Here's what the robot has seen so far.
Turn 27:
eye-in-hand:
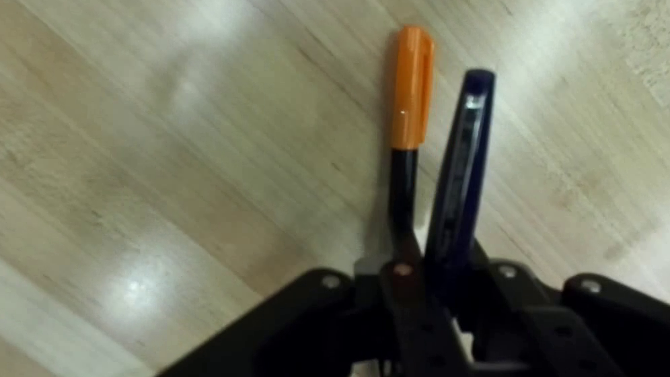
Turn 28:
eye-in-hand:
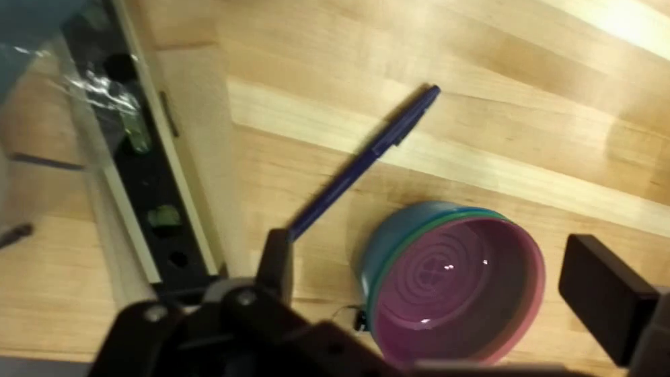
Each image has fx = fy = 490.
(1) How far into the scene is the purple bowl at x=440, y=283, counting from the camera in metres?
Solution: about 0.364 metres
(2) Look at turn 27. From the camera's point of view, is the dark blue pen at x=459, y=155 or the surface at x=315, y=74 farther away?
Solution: the surface at x=315, y=74
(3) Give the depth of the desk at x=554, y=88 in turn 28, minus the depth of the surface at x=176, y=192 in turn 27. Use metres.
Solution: 0.177 metres
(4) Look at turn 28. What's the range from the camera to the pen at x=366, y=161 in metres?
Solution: about 0.329 metres
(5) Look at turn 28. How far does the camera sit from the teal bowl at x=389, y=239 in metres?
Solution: about 0.321 metres
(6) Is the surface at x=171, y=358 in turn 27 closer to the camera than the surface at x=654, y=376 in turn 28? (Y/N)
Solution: N
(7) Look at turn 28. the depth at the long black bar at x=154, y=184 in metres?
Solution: about 0.276 metres
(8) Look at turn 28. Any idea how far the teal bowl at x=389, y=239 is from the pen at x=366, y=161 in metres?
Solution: about 0.054 metres
